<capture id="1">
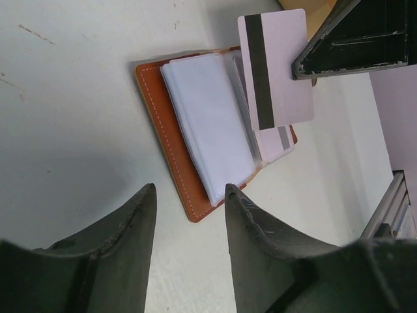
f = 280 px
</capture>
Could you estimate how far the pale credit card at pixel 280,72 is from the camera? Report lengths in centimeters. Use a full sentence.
The estimated depth of the pale credit card at pixel 280,72 from the camera is 21.8 centimetres.
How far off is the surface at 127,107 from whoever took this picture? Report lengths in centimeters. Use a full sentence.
Looking through the camera, the surface at 127,107 is about 15.9 centimetres away.
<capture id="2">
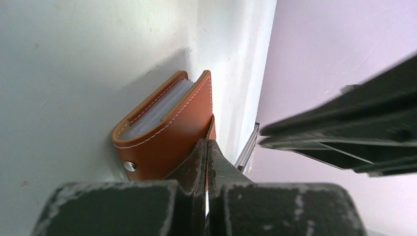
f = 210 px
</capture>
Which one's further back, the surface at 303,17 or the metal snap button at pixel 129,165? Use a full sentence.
Comparing the surface at 303,17 with the metal snap button at pixel 129,165, the object at greater depth is the surface at 303,17.
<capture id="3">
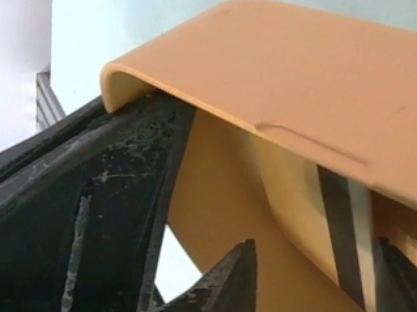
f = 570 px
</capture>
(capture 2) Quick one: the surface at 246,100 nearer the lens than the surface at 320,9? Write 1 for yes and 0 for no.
1
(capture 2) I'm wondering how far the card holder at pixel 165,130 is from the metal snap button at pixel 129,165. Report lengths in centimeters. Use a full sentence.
The estimated distance from the card holder at pixel 165,130 to the metal snap button at pixel 129,165 is 2.4 centimetres.
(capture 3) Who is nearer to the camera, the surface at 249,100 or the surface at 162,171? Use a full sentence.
Of the surface at 249,100 and the surface at 162,171, the lower depth value goes to the surface at 249,100.
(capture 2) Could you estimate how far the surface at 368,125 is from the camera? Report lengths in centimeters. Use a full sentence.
By my estimate, the surface at 368,125 is 12.4 centimetres from the camera.
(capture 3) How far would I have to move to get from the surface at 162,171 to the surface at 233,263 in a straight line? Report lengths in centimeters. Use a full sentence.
Between the surface at 162,171 and the surface at 233,263, the distance is 5.4 centimetres.
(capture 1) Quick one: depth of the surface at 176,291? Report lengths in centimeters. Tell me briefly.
The surface at 176,291 sits 16.6 centimetres from the camera.
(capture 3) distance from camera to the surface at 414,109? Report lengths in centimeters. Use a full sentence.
The estimated depth of the surface at 414,109 from the camera is 10.3 centimetres.
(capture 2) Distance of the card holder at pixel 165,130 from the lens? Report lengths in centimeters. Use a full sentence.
Looking through the camera, the card holder at pixel 165,130 is about 10.5 centimetres away.
